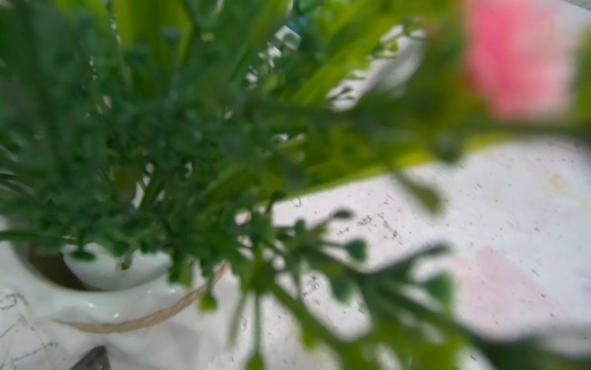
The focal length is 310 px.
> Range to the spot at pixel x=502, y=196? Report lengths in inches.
9.1 in.
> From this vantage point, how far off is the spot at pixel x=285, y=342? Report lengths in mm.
145 mm.
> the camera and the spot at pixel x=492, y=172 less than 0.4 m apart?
Yes.
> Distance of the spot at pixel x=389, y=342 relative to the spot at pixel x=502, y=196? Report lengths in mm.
210 mm.
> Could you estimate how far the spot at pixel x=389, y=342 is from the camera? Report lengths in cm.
6.2 cm.
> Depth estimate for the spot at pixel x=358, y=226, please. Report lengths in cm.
19.6 cm.
